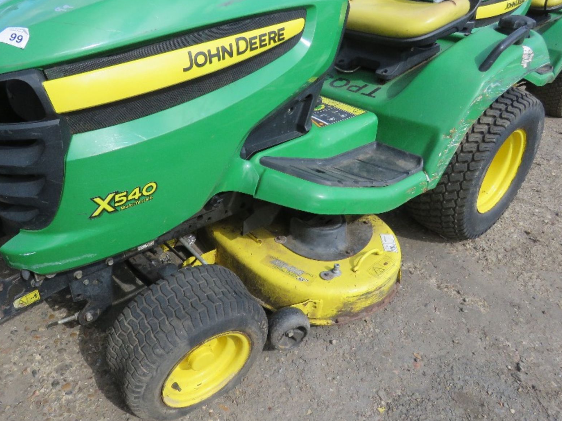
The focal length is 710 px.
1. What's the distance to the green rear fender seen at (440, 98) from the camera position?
The green rear fender seen at (440, 98) is at a depth of 96.3 inches.
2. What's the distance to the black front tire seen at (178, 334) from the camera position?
The black front tire seen at (178, 334) is at a depth of 74.5 inches.
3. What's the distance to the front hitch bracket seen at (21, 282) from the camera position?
The front hitch bracket seen at (21, 282) is at a depth of 75.1 inches.
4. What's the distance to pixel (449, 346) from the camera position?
Pixel (449, 346) is at a depth of 94.1 inches.
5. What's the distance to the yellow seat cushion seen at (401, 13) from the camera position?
The yellow seat cushion seen at (401, 13) is at a depth of 102.5 inches.
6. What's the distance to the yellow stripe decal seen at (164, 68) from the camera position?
The yellow stripe decal seen at (164, 68) is at a depth of 69.2 inches.
